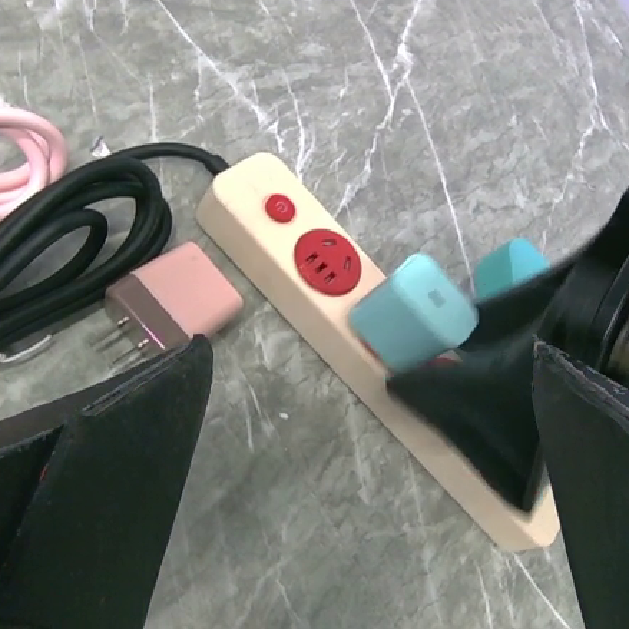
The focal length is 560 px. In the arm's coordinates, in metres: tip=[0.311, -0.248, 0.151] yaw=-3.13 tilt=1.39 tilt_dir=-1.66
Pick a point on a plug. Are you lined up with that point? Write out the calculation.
Plug: pixel (175, 298)
Going straight down, the gripper lands at: (235, 447)
Gap right in the picture: about -0.040 m
Gap up in the picture: about 0.053 m
Picture right, in the arm's axes = (cos(yaw), sin(yaw)) = (cos(-3.13), sin(-3.13)) = (-1.000, -0.012)
Picture up, in the arm's axes = (-sin(yaw), cos(yaw)) = (0.012, -1.000)
Move = gap right * picture right + gap up * picture up = -0.040 * (-1.000, -0.012) + 0.053 * (0.012, -1.000) = (0.041, -0.053) m
New position = tip + move = (0.311, -0.248) + (0.041, -0.053) = (0.352, -0.301) m
Distance to move = sqrt(0.041^2 + (-0.053)^2) = 0.067 m
Lined up (within 0.02 m)? 0.067 >= 0.02, so no
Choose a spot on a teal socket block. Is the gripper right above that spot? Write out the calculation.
Teal socket block: pixel (417, 314)
Going straight down, the gripper lands at: (235, 447)
Gap right in the picture: about 0.055 m
Gap up in the picture: about 0.051 m
Picture right, in the arm's axes = (cos(yaw), sin(yaw)) = (cos(-3.13), sin(-3.13)) = (-1.000, -0.012)
Picture up, in the arm's axes = (-sin(yaw), cos(yaw)) = (0.012, -1.000)
Move = gap right * picture right + gap up * picture up = 0.055 * (-1.000, -0.012) + 0.051 * (0.012, -1.000) = (-0.054, -0.052) m
New position = tip + move = (0.311, -0.248) + (-0.054, -0.052) = (0.257, -0.300) m
Distance to move = sqrt((-0.054)^2 + (-0.052)^2) = 0.075 m
Lined up (within 0.02 m)? 0.075 >= 0.02, so no
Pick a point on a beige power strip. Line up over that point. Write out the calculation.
Beige power strip: pixel (255, 212)
Going straight down, the gripper lands at: (235, 447)
Gap right in the picture: about -0.014 m (as if seen from straight overhead; perspective puts the point's pixel right of the landing spot)
Gap up in the picture: about 0.104 m
Picture right, in the arm's axes = (cos(yaw), sin(yaw)) = (cos(-3.13), sin(-3.13)) = (-1.000, -0.012)
Picture up, in the arm's axes = (-sin(yaw), cos(yaw)) = (0.012, -1.000)
Move = gap right * picture right + gap up * picture up = -0.014 * (-1.000, -0.012) + 0.104 * (0.012, -1.000) = (0.015, -0.104) m
New position = tip + move = (0.311, -0.248) + (0.015, -0.104) = (0.326, -0.352) m
Distance to move = sqrt(0.015^2 + (-0.104)^2) = 0.105 m
Lined up already (within 0.02 m)? 0.105 >= 0.02, so no
